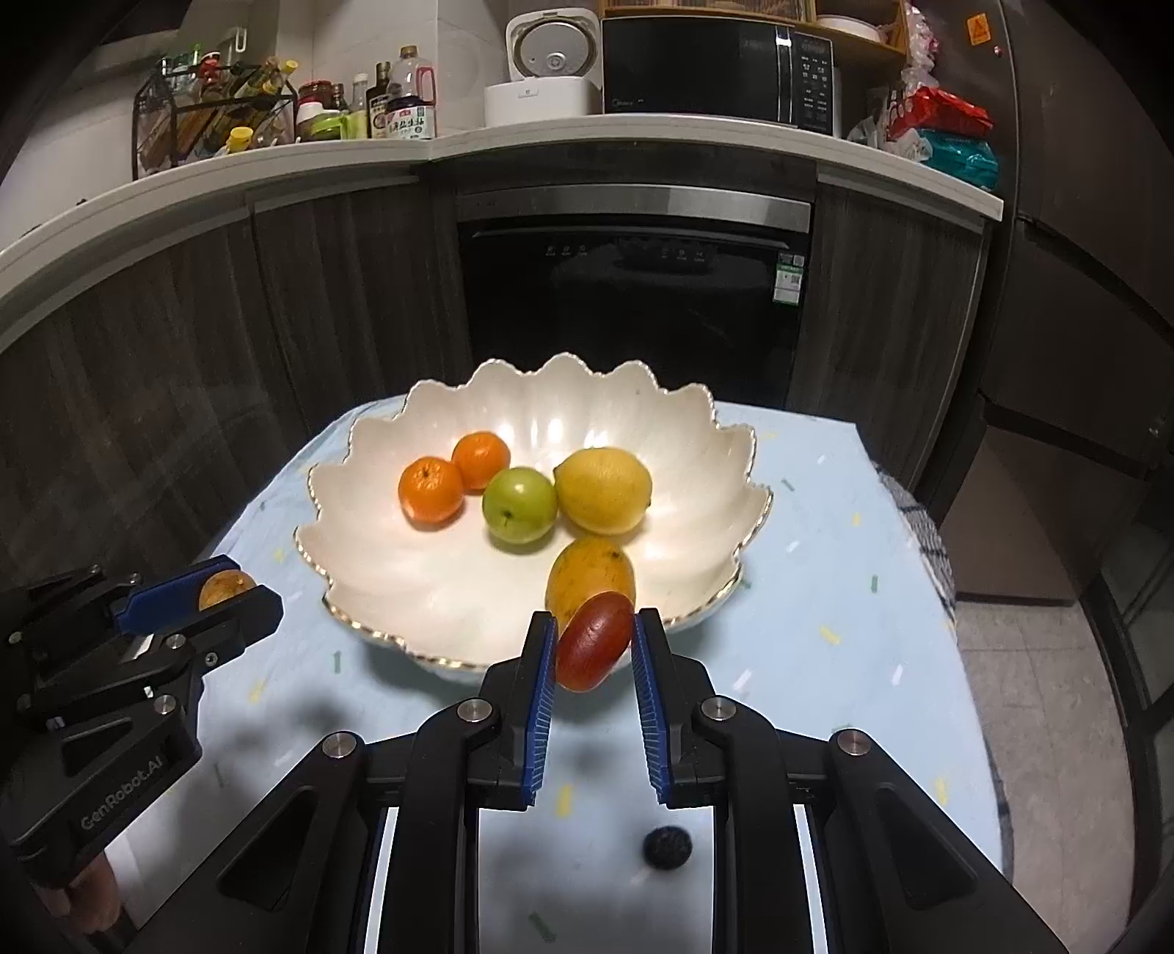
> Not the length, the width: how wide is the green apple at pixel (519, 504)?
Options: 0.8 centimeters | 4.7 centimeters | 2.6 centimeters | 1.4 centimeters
4.7 centimeters
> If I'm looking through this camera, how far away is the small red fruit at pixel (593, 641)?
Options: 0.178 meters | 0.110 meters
0.110 meters
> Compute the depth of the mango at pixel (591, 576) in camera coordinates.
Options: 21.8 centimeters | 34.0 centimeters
21.8 centimeters
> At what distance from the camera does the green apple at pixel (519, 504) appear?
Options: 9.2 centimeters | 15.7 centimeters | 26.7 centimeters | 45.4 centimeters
26.7 centimeters
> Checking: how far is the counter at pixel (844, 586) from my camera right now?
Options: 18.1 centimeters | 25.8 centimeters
25.8 centimeters
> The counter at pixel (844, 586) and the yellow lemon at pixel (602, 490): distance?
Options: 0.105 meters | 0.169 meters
0.169 meters
